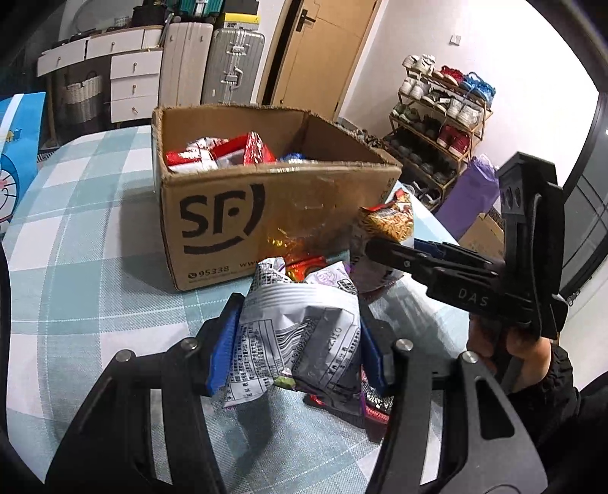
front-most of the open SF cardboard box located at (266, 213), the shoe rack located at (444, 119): the open SF cardboard box
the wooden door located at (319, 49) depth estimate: 2.2 m
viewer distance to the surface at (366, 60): 2.5 m
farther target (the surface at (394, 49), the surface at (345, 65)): the surface at (345, 65)
